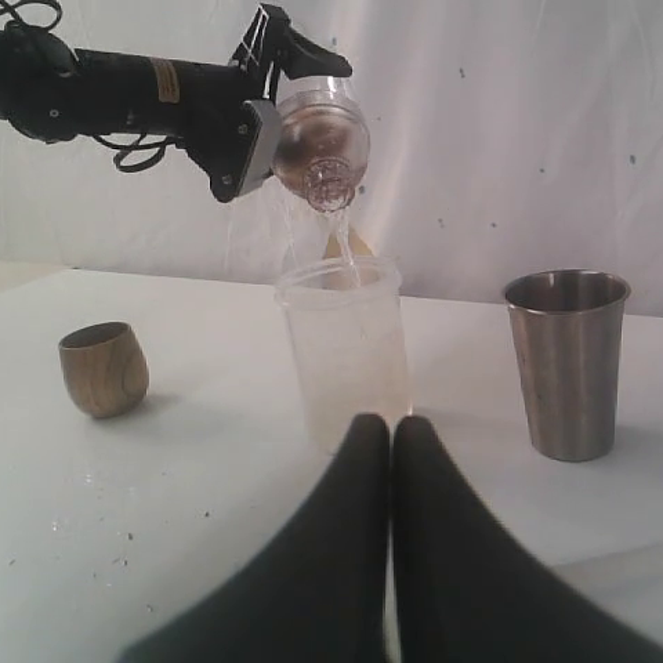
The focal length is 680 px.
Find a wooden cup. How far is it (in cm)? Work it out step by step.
Pixel: (101, 355)
Endpoints: (90, 326), (119, 414)
Size in the image = sqrt((119 - 90)^2 + (414 - 326)^2) = 93 px
True size ≈ 9.6 cm
Depth = focal length * true size / size in the image = 680 * 9.6 / 93 = 70.2 cm
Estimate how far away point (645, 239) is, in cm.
74.6
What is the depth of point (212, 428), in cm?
63.9
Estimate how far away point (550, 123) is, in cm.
75.5
